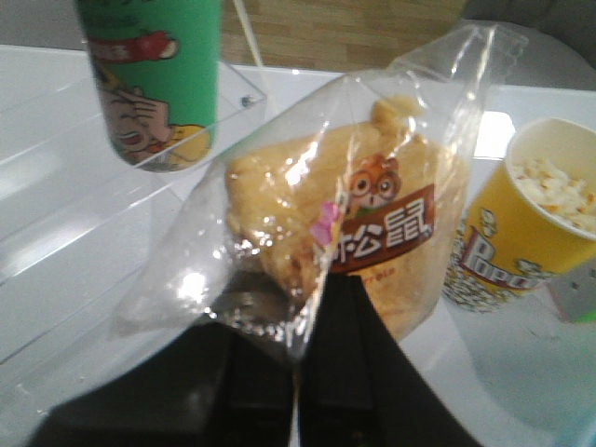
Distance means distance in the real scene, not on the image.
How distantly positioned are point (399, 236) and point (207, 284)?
0.192 ft

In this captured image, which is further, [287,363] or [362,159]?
[362,159]

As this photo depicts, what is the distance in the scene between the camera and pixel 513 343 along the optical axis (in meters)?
0.454

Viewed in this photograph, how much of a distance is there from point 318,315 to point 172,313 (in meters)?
0.035

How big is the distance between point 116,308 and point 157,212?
0.105 m

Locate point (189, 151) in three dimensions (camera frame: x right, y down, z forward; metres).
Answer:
(-0.063, -0.030, 0.262)

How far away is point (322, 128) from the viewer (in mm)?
129

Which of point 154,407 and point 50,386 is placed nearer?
point 154,407

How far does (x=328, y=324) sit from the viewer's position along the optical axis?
0.091 m

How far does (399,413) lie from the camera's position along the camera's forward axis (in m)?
0.069

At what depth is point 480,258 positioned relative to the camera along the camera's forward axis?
1.315ft

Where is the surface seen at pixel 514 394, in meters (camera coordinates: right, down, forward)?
(0.199, 0.176, 0.424)

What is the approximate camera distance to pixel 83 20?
7.90 inches

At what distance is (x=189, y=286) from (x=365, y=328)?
1.67 inches

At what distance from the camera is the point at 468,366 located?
1.429ft

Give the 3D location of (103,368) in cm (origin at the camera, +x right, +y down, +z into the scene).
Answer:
(-16.4, 13.9, 38.7)

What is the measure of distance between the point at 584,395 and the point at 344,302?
448mm

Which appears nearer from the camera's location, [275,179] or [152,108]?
[275,179]

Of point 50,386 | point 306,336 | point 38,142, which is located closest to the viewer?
point 306,336

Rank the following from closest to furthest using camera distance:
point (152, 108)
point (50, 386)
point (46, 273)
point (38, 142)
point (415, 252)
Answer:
point (415, 252) → point (152, 108) → point (50, 386) → point (46, 273) → point (38, 142)

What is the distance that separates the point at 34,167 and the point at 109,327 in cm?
20.1

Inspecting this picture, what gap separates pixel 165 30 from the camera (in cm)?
19.1

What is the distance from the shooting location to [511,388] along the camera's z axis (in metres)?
0.427
